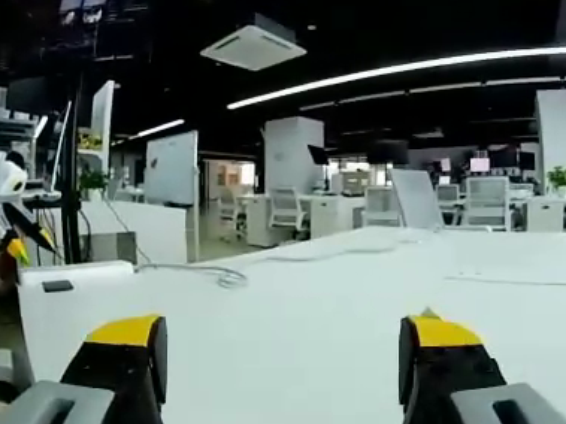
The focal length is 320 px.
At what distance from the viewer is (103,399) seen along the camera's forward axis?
0.059 metres

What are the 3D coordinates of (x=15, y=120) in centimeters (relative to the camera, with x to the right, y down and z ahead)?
(-381.7, -116.9, 312.2)

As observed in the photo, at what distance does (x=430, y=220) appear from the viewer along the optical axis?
4.984 feet

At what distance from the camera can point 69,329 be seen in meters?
0.280

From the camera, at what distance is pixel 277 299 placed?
45.2 centimetres

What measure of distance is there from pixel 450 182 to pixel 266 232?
3.175m

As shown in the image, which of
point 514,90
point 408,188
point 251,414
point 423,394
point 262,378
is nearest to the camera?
point 423,394

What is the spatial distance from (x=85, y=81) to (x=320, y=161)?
13.685ft

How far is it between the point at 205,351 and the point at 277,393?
0.313 ft

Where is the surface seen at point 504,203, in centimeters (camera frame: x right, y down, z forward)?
(209.5, -1.9, 245.7)

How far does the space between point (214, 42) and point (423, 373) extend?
3.623m

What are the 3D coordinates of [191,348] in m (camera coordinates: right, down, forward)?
(-0.091, 0.141, 0.289)

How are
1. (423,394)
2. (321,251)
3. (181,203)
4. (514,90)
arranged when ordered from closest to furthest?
(423,394) → (321,251) → (181,203) → (514,90)

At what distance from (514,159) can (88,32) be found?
19.265 ft

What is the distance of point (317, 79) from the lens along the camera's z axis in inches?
168.32

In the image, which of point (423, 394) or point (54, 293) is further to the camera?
point (54, 293)

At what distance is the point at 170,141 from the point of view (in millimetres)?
2654

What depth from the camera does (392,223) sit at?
11.590 ft

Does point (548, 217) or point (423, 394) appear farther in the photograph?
point (548, 217)

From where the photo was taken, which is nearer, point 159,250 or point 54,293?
point 54,293

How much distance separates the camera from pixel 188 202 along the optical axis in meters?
2.432

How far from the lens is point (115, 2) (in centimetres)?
67.4

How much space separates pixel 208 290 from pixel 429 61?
4075 mm
